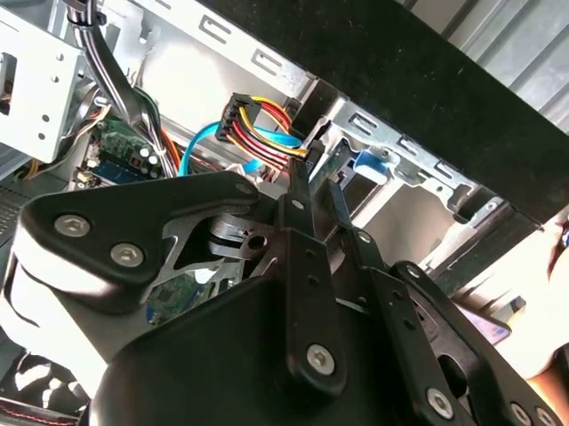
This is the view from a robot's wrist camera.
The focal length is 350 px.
The black linkage at (302, 293) is how far from the camera? Roughly is fine. Answer: 8 cm
The point at (371, 76) is how far from the camera? Roughly is fine. Answer: 13 cm
The point at (420, 255) is how far from the camera? Roughly is fine. Answer: 23 cm
